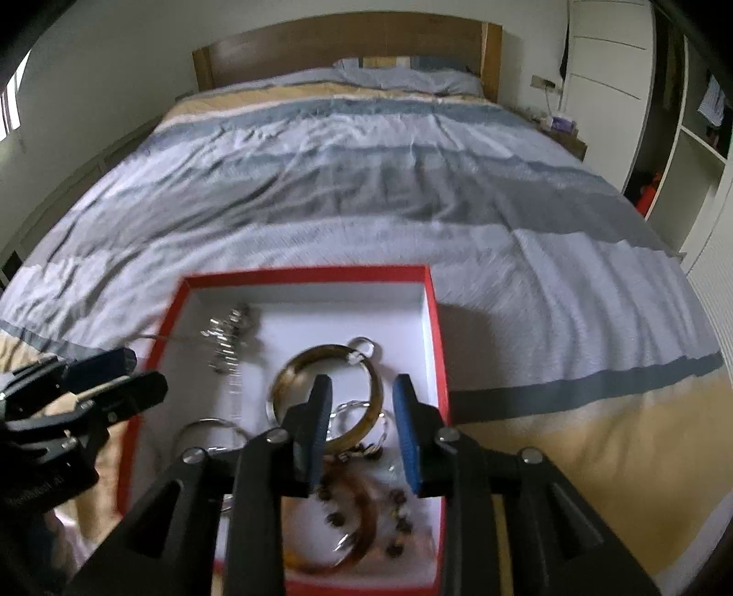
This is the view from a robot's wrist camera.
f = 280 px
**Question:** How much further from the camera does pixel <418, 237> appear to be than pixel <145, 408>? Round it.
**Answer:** 16 centimeters

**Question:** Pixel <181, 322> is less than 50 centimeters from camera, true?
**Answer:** yes

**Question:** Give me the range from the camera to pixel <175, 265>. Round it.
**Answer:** 27 centimeters

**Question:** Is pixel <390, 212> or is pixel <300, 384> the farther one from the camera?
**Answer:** pixel <390, 212>

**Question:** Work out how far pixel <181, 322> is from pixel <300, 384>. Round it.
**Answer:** 12 centimeters

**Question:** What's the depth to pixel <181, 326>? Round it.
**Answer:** 20 centimeters

